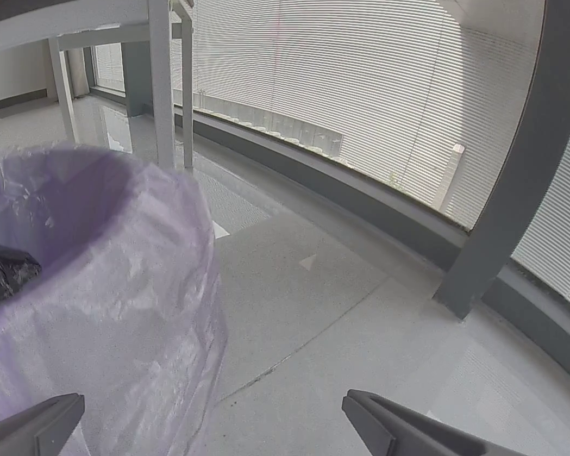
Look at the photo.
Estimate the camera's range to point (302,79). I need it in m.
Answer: 0.700 m
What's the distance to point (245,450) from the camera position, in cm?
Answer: 22.2 cm
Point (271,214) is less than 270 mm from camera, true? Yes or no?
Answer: No
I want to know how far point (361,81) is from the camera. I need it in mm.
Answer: 597 mm
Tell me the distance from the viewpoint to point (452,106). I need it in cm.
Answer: 48.6 cm
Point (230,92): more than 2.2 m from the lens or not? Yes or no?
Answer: No
